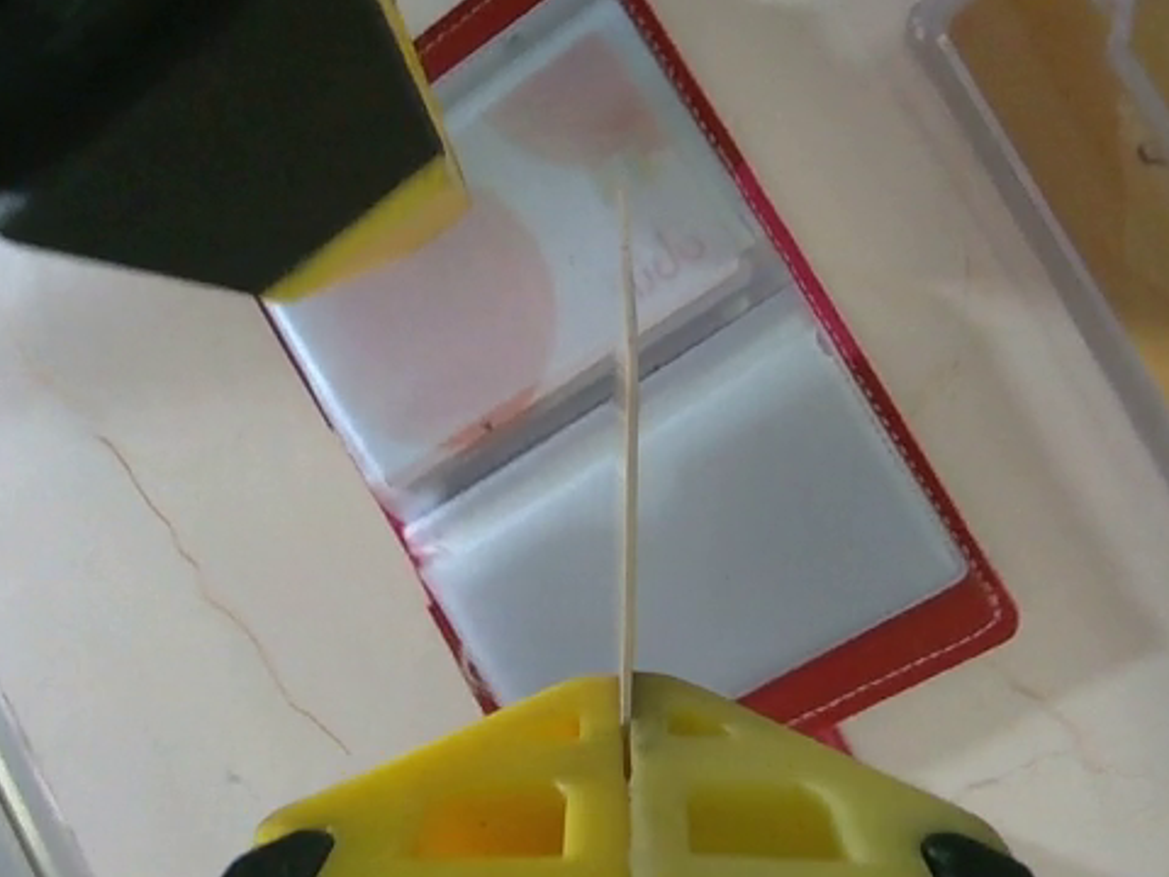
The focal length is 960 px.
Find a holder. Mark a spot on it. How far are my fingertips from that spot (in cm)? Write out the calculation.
Where the fingertips would meet: pixel (627, 727), depth: about 9.4 cm
Holder: pixel (912, 605), depth: about 17.4 cm
Forward = object depth - fingertip depth = 17.4 - 9.4 = 8.0 cm
Right of the fingertips: about 5.3 cm
Down from the fingertips: about 0.7 cm
Total distance = sqrt(forward^2 + right^2 + down^2) = sqrt(8.0^2 + 5.3^2 + 0.7^2) = 9.6 cm
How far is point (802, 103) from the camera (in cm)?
18.1
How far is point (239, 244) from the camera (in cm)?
13.3
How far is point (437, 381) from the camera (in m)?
0.19
